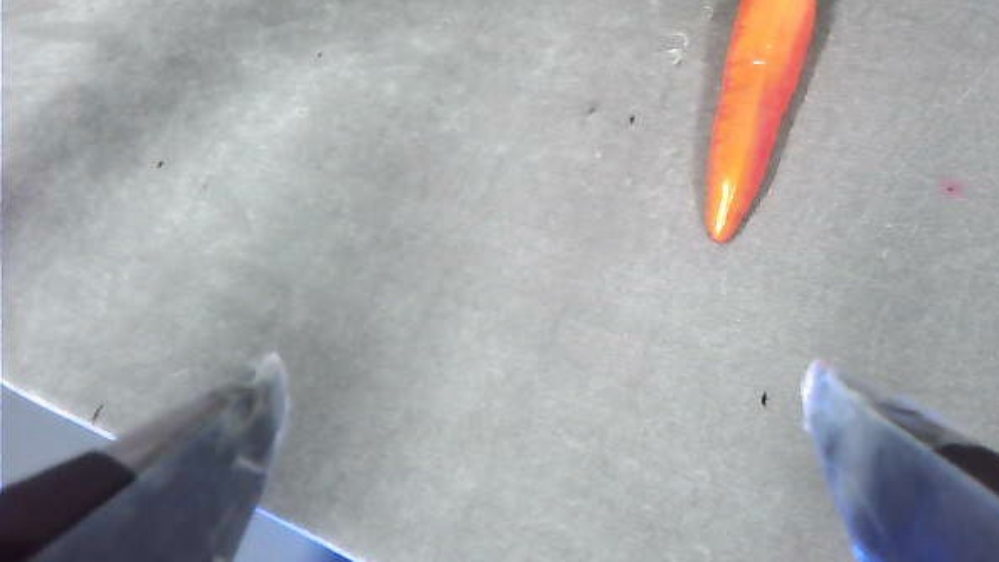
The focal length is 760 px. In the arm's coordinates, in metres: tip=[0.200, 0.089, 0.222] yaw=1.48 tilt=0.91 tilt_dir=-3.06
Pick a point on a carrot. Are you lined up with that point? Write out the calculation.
Carrot: pixel (761, 95)
Where the gripper would land, going straight down: (651, 552)
Error right in the picture ≈ 0.067 m
Error up in the picture ≈ 0.199 m
Picture right, in the arm's axes = (cos(yaw), sin(yaw)) = (cos(1.48), sin(1.48)) = (0.091, 0.996)
Picture up, in the arm's axes = (-sin(yaw), cos(yaw)) = (-0.996, 0.091)
Move = error right * picture right + error up * picture up = 0.067 * (0.091, 0.996) + 0.199 * (-0.996, 0.091) = (-0.192, 0.085) m
Target = tip + move = (0.200, 0.089) + (-0.192, 0.085) = (0.008, 0.174) m
Length of the move = sqrt((-0.192)^2 + 0.085^2) = 0.210 m
Lined up (within 0.02 m)? 0.210 >= 0.02, so no
